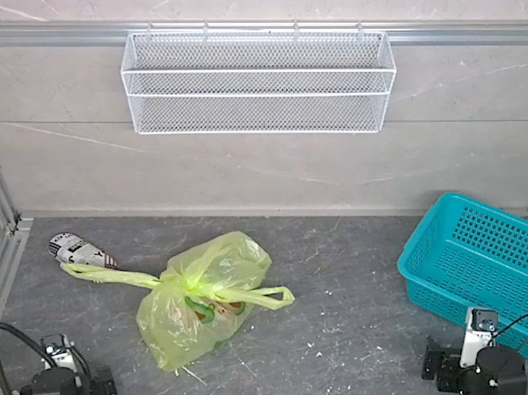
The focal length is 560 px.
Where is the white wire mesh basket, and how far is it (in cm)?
(327, 88), 90.0 cm
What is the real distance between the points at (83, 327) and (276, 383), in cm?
38.2
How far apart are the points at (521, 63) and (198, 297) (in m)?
0.711
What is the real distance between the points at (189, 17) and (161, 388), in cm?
63.1
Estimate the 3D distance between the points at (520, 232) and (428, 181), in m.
0.218
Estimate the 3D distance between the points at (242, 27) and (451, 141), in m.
0.486
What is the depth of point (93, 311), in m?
1.077
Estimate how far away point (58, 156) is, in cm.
115.1
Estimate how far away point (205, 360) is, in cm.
100.0
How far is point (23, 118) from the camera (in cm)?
108.2
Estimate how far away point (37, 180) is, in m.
1.195
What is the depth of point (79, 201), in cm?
124.6
